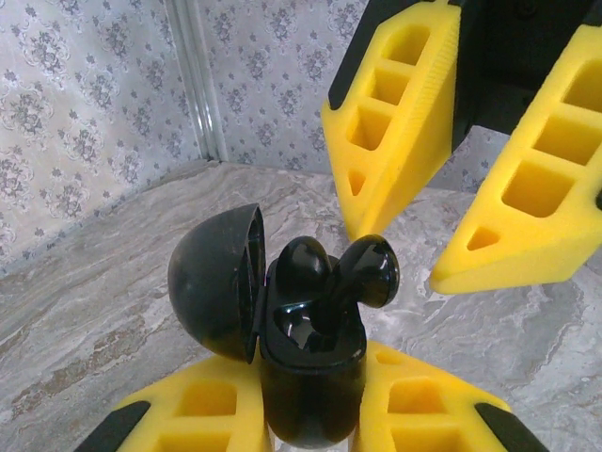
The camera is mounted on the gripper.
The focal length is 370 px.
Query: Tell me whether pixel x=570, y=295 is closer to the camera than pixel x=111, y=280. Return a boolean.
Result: True
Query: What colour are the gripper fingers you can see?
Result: Bright yellow
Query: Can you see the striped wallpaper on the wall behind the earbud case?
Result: The wallpaper I see has a floral pattern rather than stripes.
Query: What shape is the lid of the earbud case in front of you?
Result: The lid is a rounded dome shape.
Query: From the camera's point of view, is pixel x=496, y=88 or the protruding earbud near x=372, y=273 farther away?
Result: Looks like pixel x=496, y=88.
